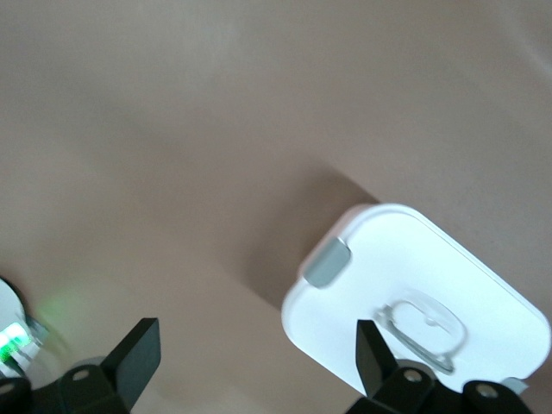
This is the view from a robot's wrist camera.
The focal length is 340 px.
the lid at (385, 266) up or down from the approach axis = down
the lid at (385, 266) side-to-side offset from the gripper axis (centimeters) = 14.4 right
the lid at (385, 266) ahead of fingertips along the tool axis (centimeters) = 25.2
